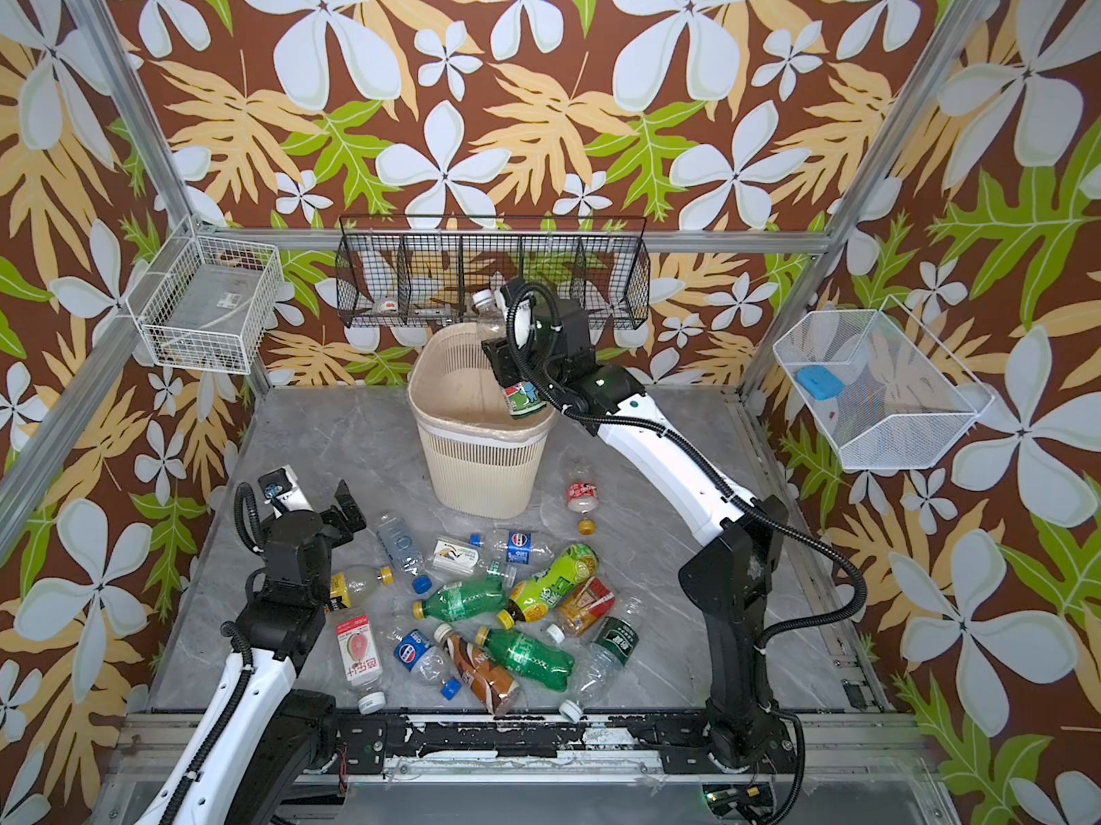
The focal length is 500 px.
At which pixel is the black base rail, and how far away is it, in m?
(396, 745), 0.764 m
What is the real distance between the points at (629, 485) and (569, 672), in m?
0.416
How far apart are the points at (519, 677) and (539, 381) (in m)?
0.467
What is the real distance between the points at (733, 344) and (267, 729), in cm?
115.5
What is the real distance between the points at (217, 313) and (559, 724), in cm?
87.1
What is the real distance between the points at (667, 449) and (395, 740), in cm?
60.9
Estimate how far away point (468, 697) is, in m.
0.794
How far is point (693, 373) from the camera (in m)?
1.237
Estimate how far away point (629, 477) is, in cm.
106.8
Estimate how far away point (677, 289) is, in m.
1.048
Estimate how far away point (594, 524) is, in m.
0.975
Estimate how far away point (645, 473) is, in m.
0.586
